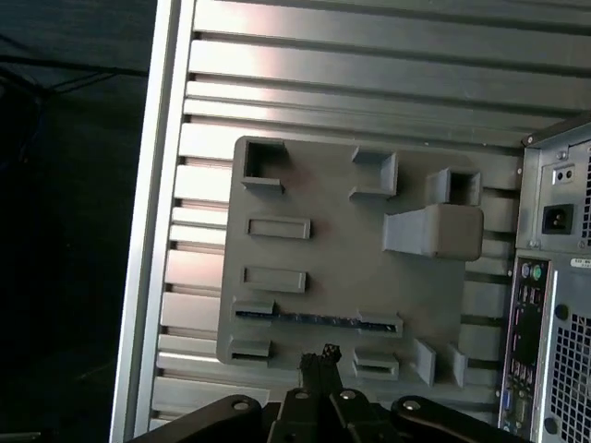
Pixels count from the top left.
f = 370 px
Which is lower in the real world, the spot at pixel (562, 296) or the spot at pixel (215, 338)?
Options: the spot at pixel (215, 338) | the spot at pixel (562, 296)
the spot at pixel (215, 338)
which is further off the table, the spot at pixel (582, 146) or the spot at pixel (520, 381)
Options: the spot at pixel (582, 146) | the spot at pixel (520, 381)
the spot at pixel (582, 146)
